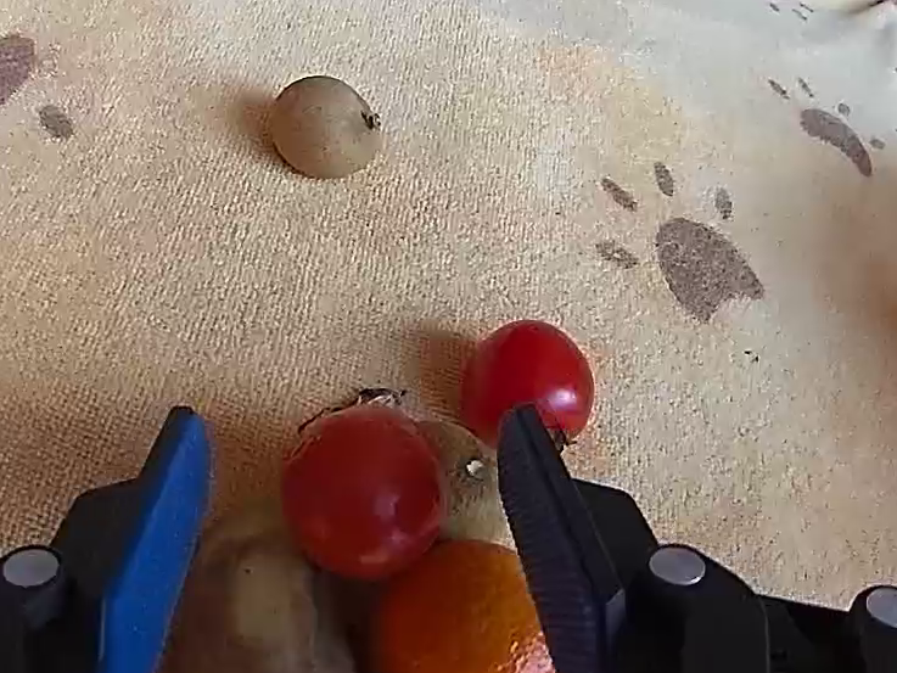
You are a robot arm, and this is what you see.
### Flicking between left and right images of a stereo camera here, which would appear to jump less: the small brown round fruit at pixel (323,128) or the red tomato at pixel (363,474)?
the small brown round fruit

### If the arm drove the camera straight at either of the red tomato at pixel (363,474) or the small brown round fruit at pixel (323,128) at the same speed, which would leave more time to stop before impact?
the small brown round fruit

